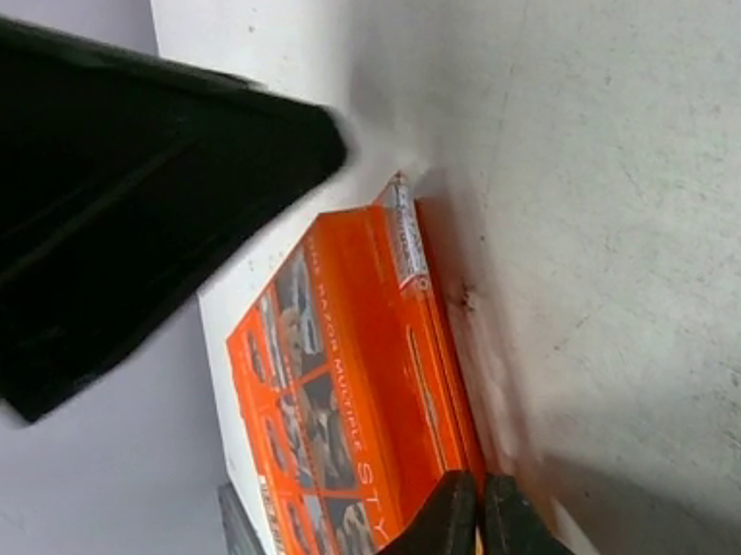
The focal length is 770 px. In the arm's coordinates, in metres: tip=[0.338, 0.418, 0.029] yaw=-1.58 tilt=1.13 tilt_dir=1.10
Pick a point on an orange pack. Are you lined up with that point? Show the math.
Orange pack: at (345, 372)
Where the gripper would land if it went straight down: (532, 457)
Offset right in the image: about -0.038 m
Offset up in the image: about 0.009 m
Image right, in the arm's axes = (cos(yaw), sin(yaw)) = (cos(-1.58), sin(-1.58)) = (-0.009, -1.000)
Image up, in the arm's axes = (-sin(yaw), cos(yaw)) = (1.000, -0.009)
Move = offset right * image right + offset up * image up = -0.038 * (-0.009, -1.000) + 0.009 * (1.000, -0.009) = (0.009, 0.038) m
Goal = tip + move = (0.338, 0.418) + (0.009, 0.038) = (0.347, 0.456) m
Distance to move = sqrt(0.009^2 + 0.038^2) = 0.039 m
Lined up (within 0.02 m)? 0.039 >= 0.02, so no
